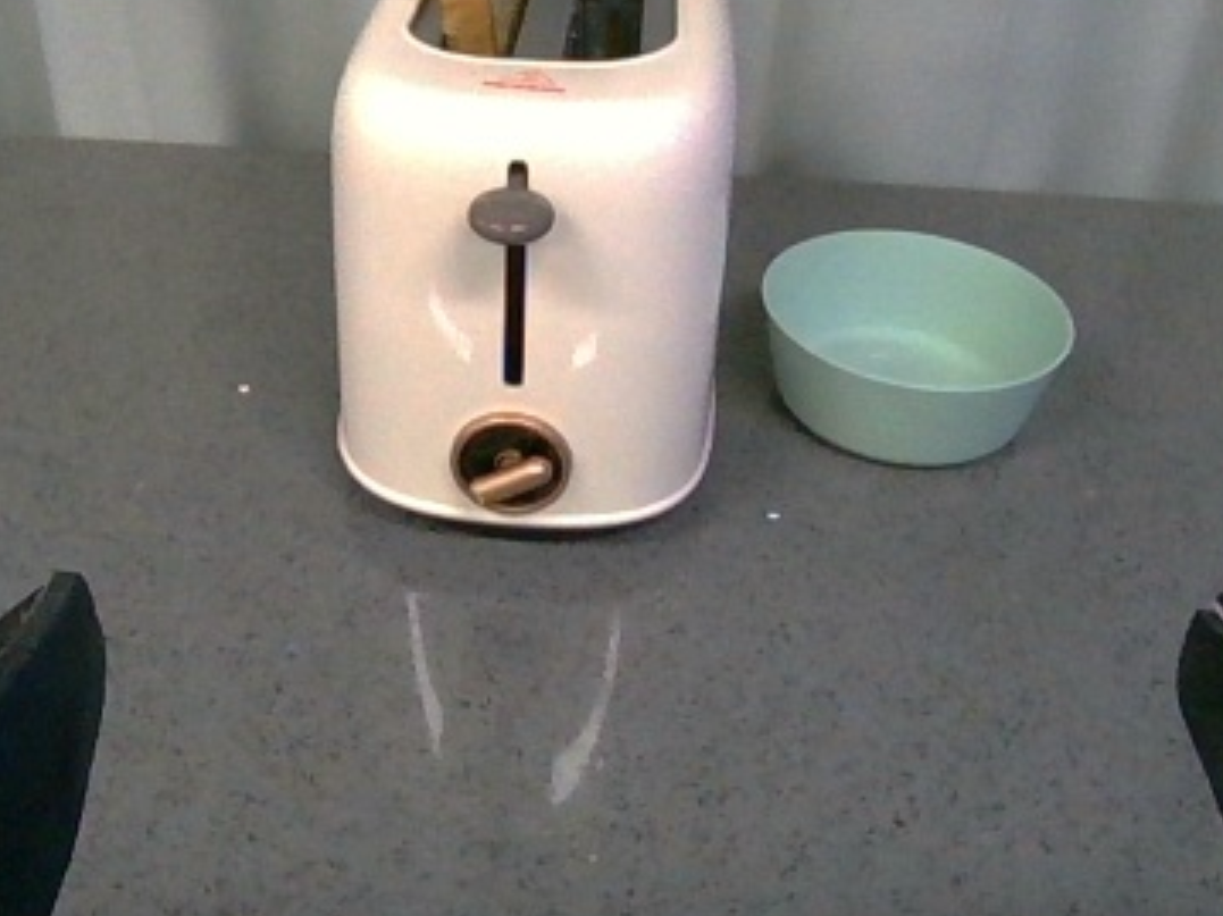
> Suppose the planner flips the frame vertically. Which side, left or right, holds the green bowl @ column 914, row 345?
right
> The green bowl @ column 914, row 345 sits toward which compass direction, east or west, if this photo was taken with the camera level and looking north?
east
